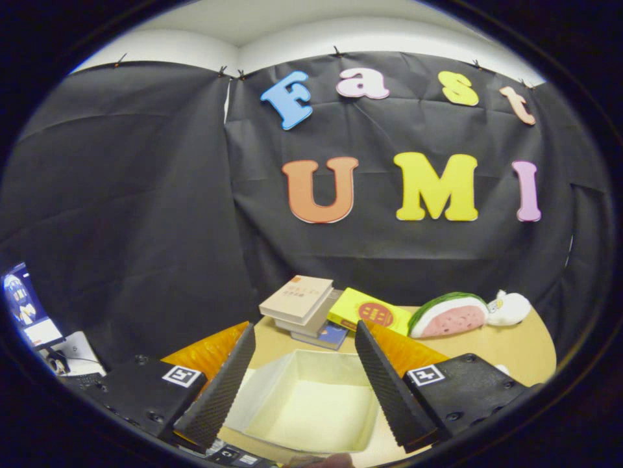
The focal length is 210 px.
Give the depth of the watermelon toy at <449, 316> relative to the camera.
48.5cm.

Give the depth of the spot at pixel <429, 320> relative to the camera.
51.1cm.

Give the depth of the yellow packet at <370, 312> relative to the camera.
59.4cm.

